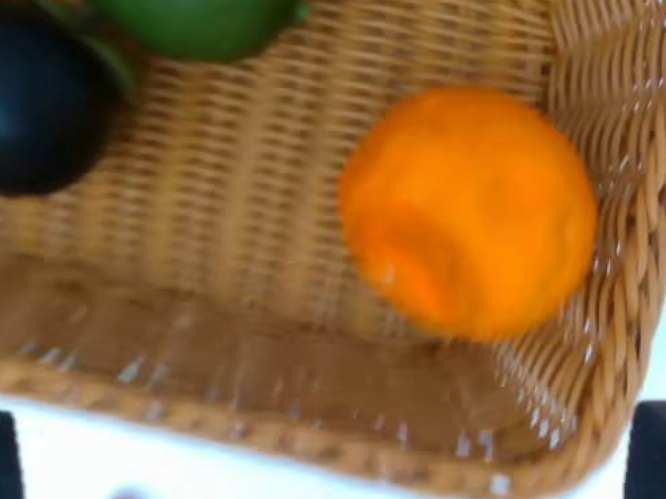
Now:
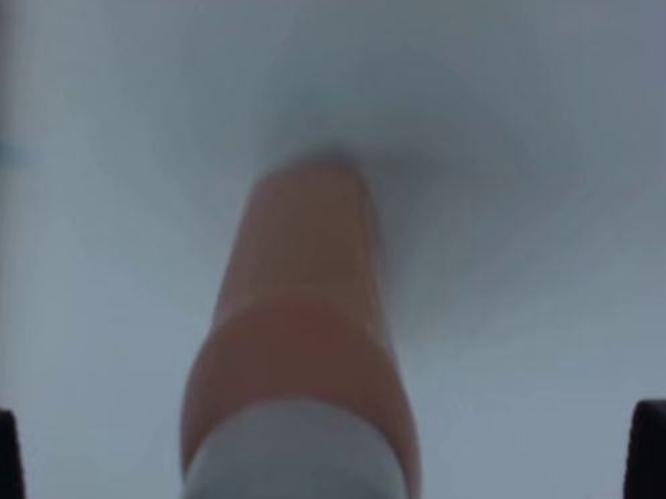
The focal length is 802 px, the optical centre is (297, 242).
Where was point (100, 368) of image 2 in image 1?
out of view
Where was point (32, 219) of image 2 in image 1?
out of view
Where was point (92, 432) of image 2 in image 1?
out of view
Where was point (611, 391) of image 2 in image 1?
out of view
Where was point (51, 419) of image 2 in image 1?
out of view
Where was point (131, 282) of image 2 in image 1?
out of view
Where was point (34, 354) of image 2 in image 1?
out of view
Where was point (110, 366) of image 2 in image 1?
out of view
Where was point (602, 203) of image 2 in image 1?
out of view
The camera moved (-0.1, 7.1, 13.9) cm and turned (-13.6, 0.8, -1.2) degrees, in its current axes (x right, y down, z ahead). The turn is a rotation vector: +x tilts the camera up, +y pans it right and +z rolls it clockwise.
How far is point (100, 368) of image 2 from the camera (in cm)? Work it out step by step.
Same point in image 1: out of view, so can't triangulate
Depth by eye ≈ 22.1 cm
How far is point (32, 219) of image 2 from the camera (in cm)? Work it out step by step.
Same point in image 1: out of view, so can't triangulate
Depth by eye ≈ 20.9 cm
